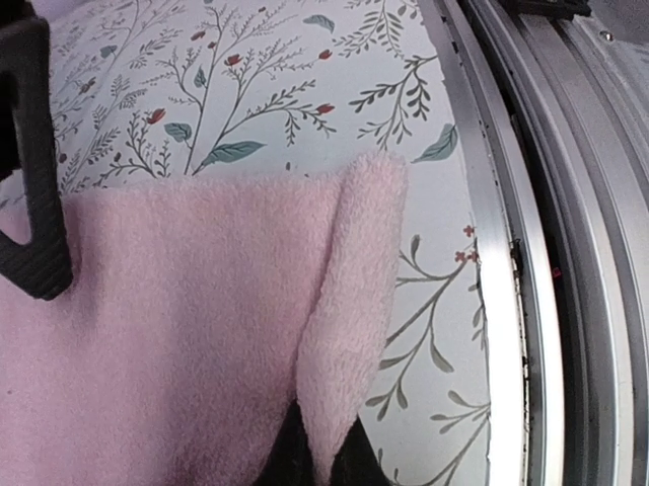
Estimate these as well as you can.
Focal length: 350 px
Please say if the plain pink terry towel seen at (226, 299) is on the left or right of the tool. left
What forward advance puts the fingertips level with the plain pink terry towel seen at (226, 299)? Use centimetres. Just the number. 3
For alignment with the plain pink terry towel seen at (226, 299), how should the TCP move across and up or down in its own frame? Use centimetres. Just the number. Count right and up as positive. -3, 2
